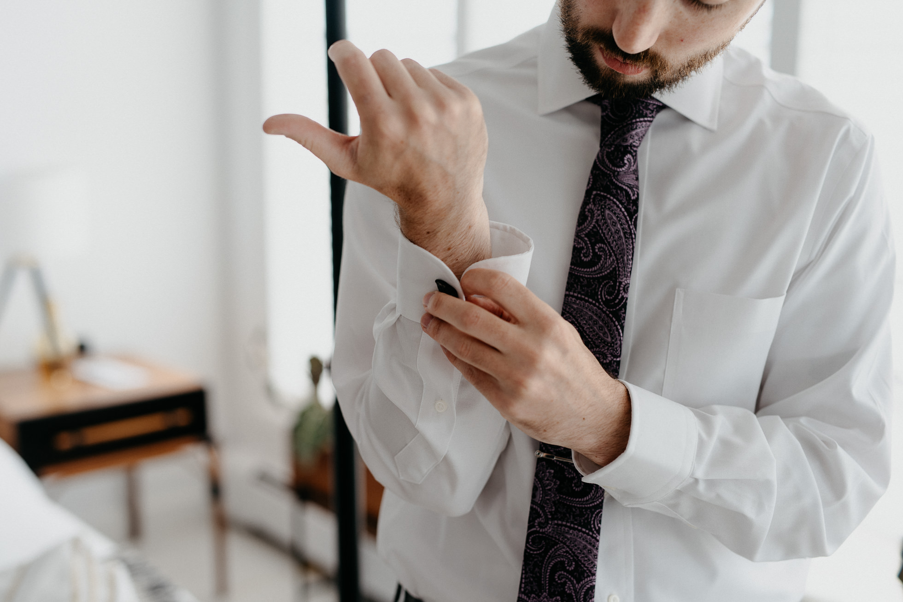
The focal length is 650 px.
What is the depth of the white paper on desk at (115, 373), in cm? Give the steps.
Endpoints: (73, 362), (147, 384)
True size ≈ 27.9 cm
Apparent size = √((147 - 73)² + (384 - 362)²) = 77 px
Distance from the camera = focal length · true size / apparent size = 650 · 27.9 / 77 = 235.5 cm
